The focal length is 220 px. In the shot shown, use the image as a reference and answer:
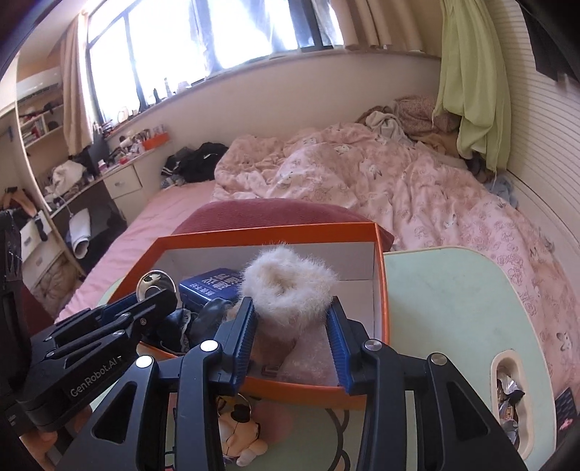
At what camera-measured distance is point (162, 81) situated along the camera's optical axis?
110.1 cm

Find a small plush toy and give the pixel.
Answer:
(241, 433)

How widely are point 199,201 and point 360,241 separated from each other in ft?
3.242

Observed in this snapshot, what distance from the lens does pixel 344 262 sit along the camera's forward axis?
0.192 meters

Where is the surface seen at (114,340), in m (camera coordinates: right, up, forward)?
(-0.109, -0.061, 0.096)

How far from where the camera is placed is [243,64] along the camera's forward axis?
1.001 metres

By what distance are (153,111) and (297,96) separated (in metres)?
1.074

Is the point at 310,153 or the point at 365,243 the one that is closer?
the point at 365,243

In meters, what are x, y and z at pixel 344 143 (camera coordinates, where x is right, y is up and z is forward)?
(0.255, 0.450, 0.895)

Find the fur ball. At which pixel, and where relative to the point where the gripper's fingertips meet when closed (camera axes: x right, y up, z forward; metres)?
[288,290], offset (-0.001, 0.013, -0.022)

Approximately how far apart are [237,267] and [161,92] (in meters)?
1.726

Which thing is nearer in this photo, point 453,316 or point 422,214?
point 453,316

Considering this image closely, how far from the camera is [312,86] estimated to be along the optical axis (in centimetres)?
100.4

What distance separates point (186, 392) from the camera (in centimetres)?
4.9

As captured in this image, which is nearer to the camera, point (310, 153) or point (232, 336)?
point (232, 336)

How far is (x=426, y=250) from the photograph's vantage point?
22.0 cm

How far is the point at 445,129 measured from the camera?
70.6cm

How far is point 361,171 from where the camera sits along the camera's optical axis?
0.771 metres

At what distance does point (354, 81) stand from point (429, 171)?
720 mm
